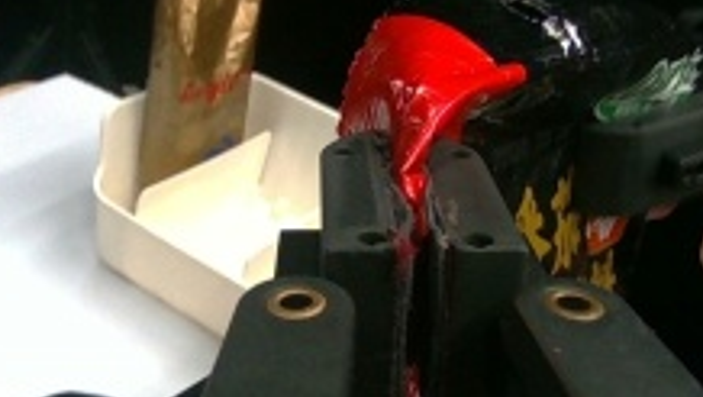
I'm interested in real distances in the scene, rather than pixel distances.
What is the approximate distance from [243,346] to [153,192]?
1.057ft

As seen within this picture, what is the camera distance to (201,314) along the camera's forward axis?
37.2cm

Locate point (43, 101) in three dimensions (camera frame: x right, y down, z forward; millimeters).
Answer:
(-244, -77, 540)

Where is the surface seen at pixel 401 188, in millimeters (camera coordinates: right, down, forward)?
(7, -1, 96)

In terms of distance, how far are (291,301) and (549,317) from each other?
0.087ft

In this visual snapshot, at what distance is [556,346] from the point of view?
6.7cm

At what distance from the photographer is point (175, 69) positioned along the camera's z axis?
1.257 feet

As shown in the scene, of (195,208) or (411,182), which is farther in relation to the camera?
(195,208)

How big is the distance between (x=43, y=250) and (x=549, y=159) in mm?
331

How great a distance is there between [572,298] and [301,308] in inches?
1.14

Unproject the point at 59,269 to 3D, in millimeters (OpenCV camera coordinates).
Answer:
(-165, 40, 390)

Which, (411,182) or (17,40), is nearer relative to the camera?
(411,182)

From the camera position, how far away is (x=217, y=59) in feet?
1.311

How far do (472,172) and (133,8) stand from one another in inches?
49.16

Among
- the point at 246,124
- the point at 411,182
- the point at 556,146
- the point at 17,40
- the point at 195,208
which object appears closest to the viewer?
the point at 411,182

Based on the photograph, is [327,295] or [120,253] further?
[120,253]

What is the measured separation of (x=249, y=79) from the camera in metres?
0.437

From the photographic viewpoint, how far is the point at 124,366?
0.347 meters

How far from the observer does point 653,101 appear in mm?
168

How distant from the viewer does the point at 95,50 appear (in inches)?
51.37

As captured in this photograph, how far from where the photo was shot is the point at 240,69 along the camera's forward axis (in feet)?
1.371

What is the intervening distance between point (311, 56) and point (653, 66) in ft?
2.716

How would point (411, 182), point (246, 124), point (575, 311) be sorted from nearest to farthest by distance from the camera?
1. point (575, 311)
2. point (411, 182)
3. point (246, 124)
